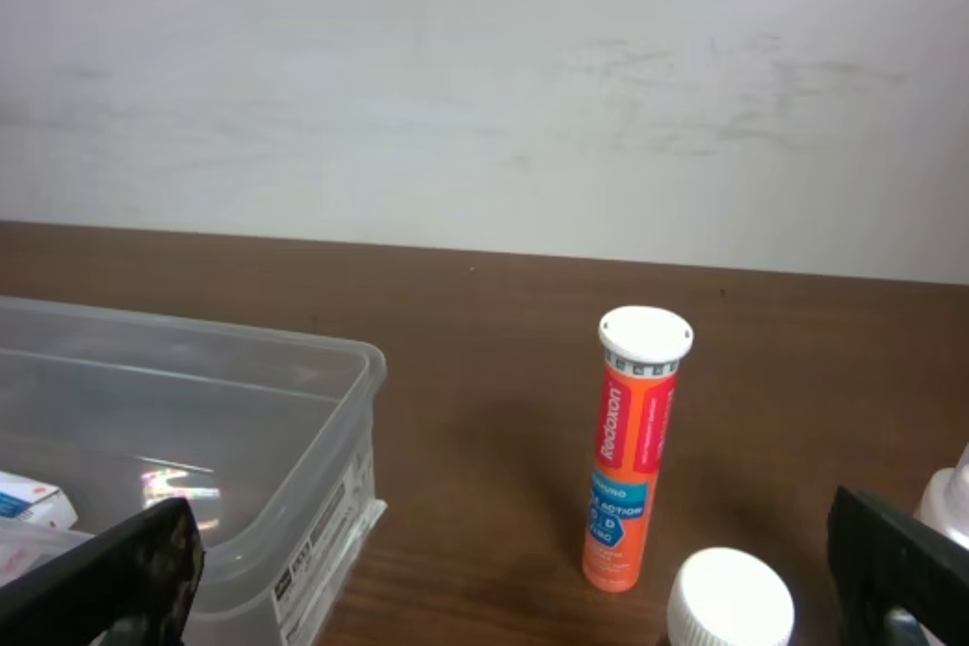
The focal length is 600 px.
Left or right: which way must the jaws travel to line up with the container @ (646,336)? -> Right.
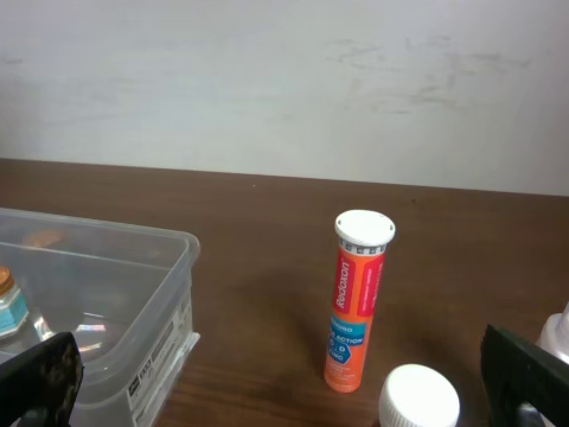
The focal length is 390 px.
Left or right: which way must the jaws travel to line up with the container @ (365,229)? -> Right.
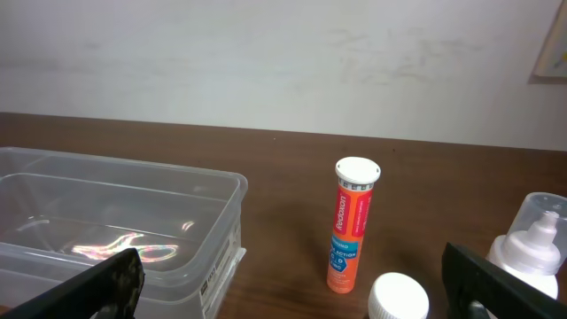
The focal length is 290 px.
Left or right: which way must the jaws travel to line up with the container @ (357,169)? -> Right.
